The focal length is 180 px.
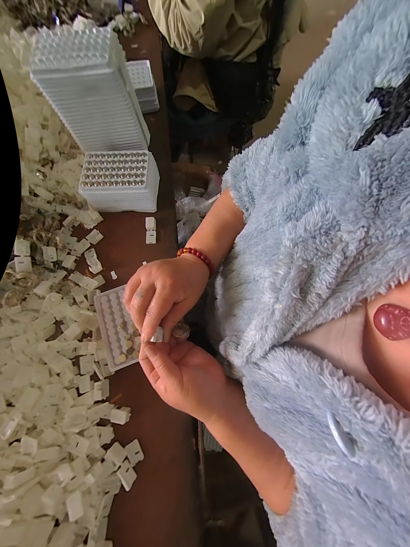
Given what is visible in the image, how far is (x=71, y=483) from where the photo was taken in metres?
0.23

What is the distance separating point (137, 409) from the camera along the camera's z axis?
0.921 ft

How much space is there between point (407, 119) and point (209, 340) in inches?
14.49

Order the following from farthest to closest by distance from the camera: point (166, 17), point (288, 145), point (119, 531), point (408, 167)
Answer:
point (166, 17) → point (119, 531) → point (288, 145) → point (408, 167)

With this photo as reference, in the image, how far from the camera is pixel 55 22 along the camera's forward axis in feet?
1.81

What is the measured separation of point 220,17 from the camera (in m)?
0.51

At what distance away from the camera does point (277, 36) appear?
0.60 m

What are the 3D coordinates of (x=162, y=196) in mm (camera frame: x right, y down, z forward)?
(-91, -167, 380)

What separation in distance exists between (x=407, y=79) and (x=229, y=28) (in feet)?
2.62

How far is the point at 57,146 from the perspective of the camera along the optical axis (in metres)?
0.40

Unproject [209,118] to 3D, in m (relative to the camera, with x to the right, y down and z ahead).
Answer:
(0.017, -0.659, 0.748)

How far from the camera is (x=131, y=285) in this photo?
205mm

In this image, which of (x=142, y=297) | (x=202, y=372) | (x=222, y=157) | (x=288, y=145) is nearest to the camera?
(x=288, y=145)

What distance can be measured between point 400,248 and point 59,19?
1036mm

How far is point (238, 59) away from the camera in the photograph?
604 millimetres

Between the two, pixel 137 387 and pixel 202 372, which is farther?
pixel 137 387

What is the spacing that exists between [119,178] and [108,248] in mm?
135

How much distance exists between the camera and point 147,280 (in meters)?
0.20

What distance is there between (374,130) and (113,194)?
36.2 centimetres

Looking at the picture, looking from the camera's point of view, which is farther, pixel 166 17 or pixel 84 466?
pixel 166 17

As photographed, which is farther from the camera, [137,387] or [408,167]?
[137,387]

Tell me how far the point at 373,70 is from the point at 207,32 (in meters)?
0.73

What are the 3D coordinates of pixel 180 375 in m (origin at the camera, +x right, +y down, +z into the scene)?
(-0.028, 0.117, 0.202)
